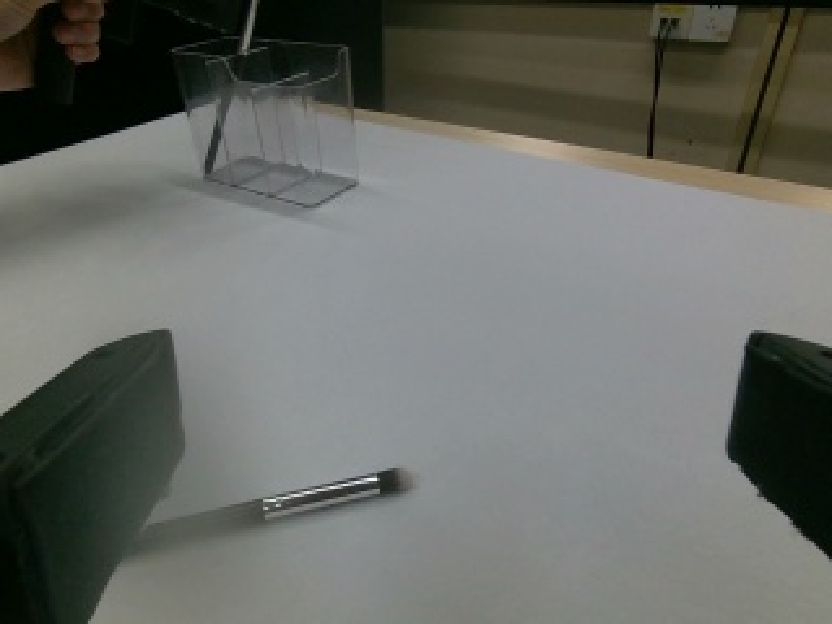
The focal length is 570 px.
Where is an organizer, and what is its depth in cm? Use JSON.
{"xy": [274, 123], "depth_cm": 38.5}
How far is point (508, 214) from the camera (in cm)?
38.5
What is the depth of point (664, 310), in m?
0.29
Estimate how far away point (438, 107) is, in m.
1.70
